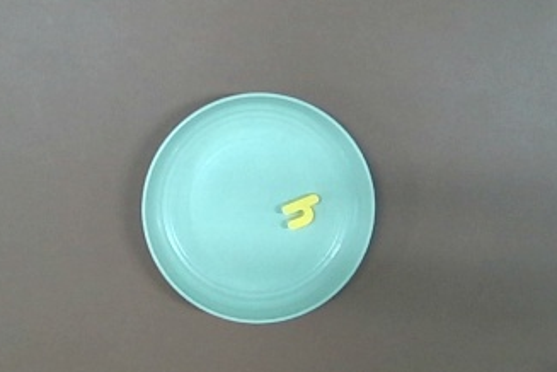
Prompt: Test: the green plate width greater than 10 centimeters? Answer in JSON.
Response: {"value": true}

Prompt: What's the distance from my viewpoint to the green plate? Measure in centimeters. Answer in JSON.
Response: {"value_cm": 58.9}

